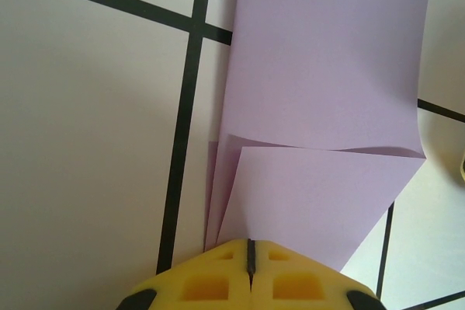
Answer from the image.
the paper seen at (323,71) in-plane TCP correction (millimeters; count right and up as positive)	(25, 47)
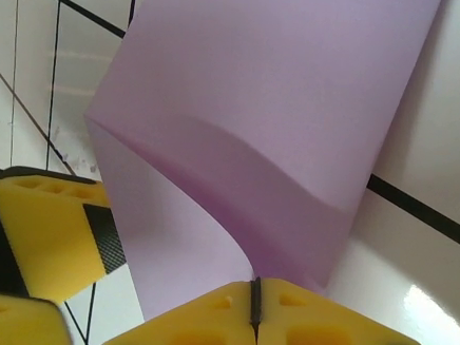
the lilac paper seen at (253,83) in-plane TCP correction (millimeters; use signs: + is right and up)	(0, 35)
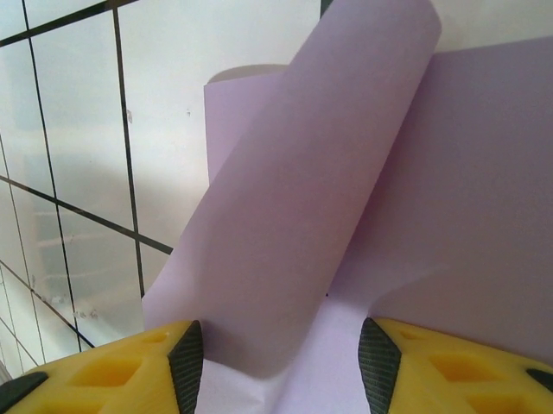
the paper seen at (252,265) in-plane TCP correction (millimeters; count right and up as positive)	(-9, 11)
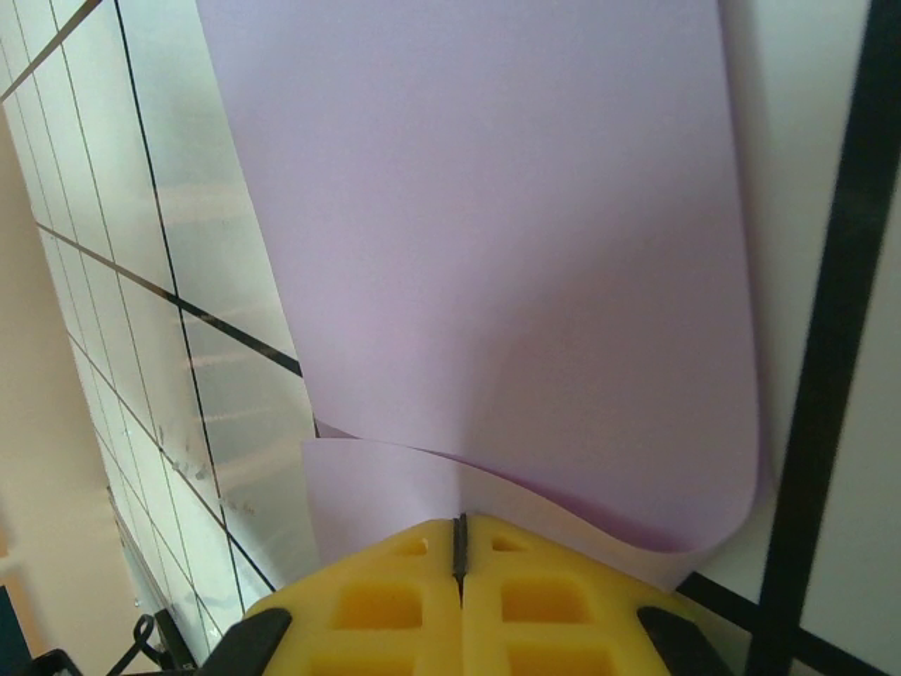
the lilac paper seen at (493,182) in-plane TCP correction (millimeters; use signs: + is right and up)	(3, 59)
